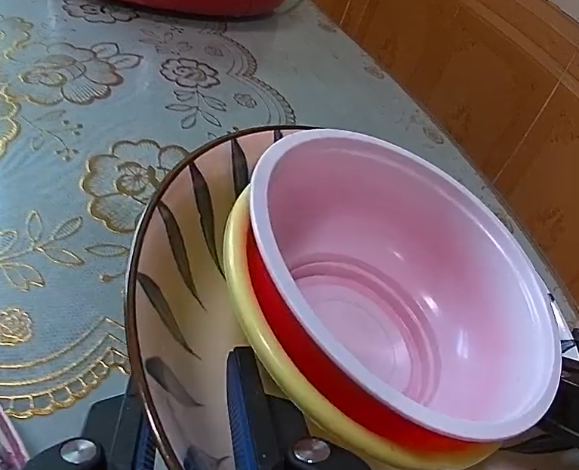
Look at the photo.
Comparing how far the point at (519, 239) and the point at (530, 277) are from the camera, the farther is the point at (519, 239).
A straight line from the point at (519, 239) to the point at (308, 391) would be 37.9 centimeters long.
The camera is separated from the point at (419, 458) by 10.1 centimeters.
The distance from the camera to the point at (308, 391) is 10.0 centimeters.
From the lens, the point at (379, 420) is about 9.9 centimeters away.
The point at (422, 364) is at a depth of 15.5 centimeters.
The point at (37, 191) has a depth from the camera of 24.8 centimeters.
